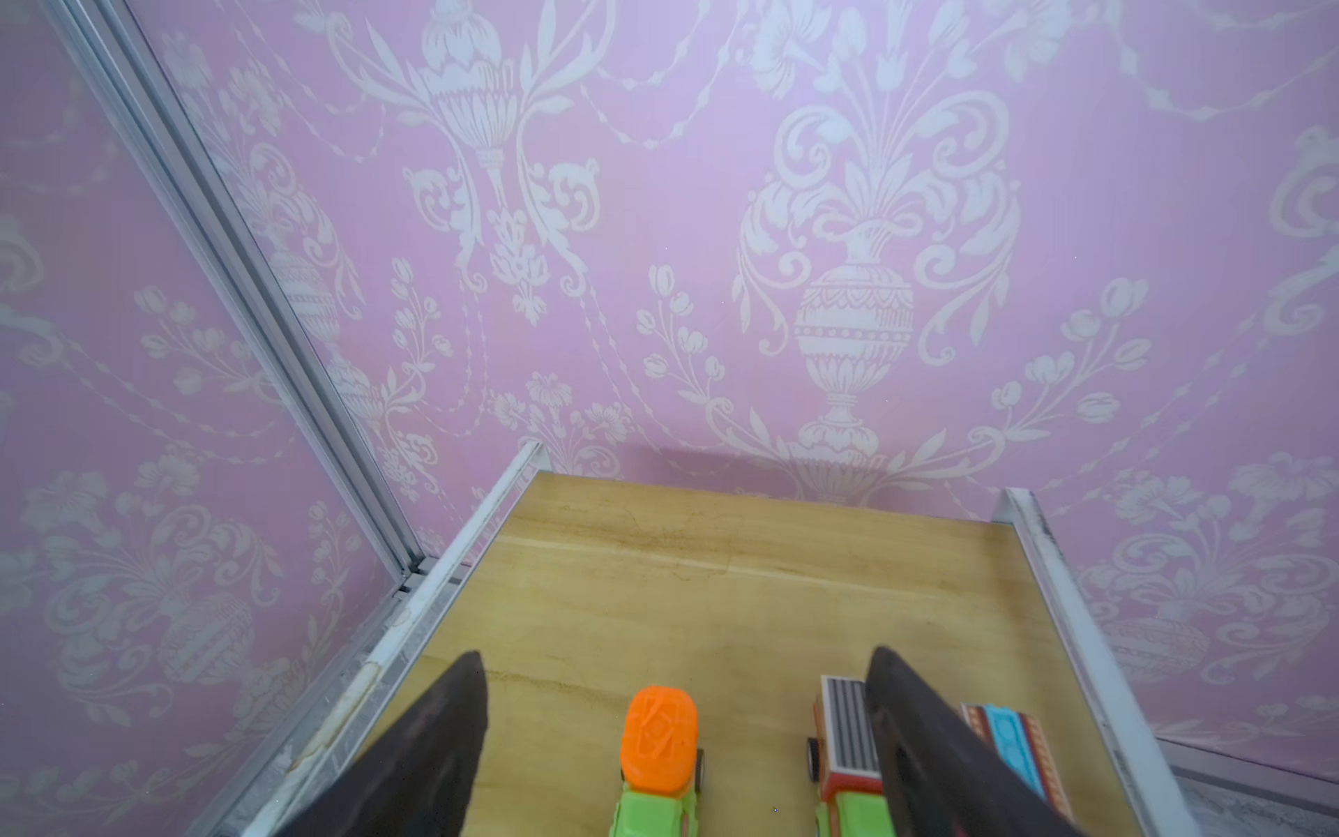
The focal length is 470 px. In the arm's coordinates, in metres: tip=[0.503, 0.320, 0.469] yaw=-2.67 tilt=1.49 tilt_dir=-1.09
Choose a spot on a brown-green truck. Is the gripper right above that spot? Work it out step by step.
Brown-green truck: pixel (841, 732)
Going straight down, the gripper lands: below the picture
Gap right in the picture ≈ 0.049 m
Gap up in the picture ≈ 0.026 m
Picture right, in the arm's axes = (cos(yaw), sin(yaw)) = (cos(-2.67), sin(-2.67)) = (-0.891, -0.454)
Picture up, in the arm's axes = (-sin(yaw), cos(yaw)) = (0.454, -0.891)
Move = gap right · picture right + gap up · picture up = 0.049 · (-0.891, -0.454) + 0.026 · (0.454, -0.891) = (-0.032, -0.045) m
Target = tip + move = (0.503, 0.320) + (-0.032, -0.045) = (0.471, 0.275) m
Distance to move = √((-0.032)² + (-0.045)²) = 0.055 m
Lined up (within 0.02 m)? 0.055 ≥ 0.02, so no
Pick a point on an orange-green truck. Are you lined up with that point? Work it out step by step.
Orange-green truck: pixel (659, 745)
Going straight down, the gripper lands: below the picture
Gap right in the picture ≈ -0.011 m
Gap up in the picture ≈ 0.026 m
Picture right, in the arm's axes = (cos(yaw), sin(yaw)) = (cos(-2.67), sin(-2.67)) = (-0.891, -0.454)
Picture up, in the arm's axes = (-sin(yaw), cos(yaw)) = (0.454, -0.891)
Move = gap right · picture right + gap up · picture up = -0.011 · (-0.891, -0.454) + 0.026 · (0.454, -0.891) = (0.022, -0.018) m
Target = tip + move = (0.503, 0.320) + (0.022, -0.018) = (0.525, 0.302) m
Distance to move = √(0.022² + (-0.018)²) = 0.028 m
Lined up (within 0.02 m)? 0.028 ≥ 0.02, so no
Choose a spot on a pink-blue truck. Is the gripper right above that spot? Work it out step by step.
Pink-blue truck: pixel (1010, 736)
Going straight down, the gripper lands: below the picture
Gap right in the picture ≈ 0.103 m
Gap up in the picture ≈ 0.025 m
Picture right, in the arm's axes = (cos(yaw), sin(yaw)) = (cos(-2.67), sin(-2.67)) = (-0.891, -0.454)
Picture up, in the arm's axes = (-sin(yaw), cos(yaw)) = (0.454, -0.891)
Move = gap right · picture right + gap up · picture up = 0.103 · (-0.891, -0.454) + 0.025 · (0.454, -0.891) = (-0.080, -0.069) m
Target = tip + move = (0.503, 0.320) + (-0.080, -0.069) = (0.423, 0.251) m
Distance to move = √((-0.080)² + (-0.069)²) = 0.106 m
Lined up (within 0.02 m)? 0.106 ≥ 0.02, so no
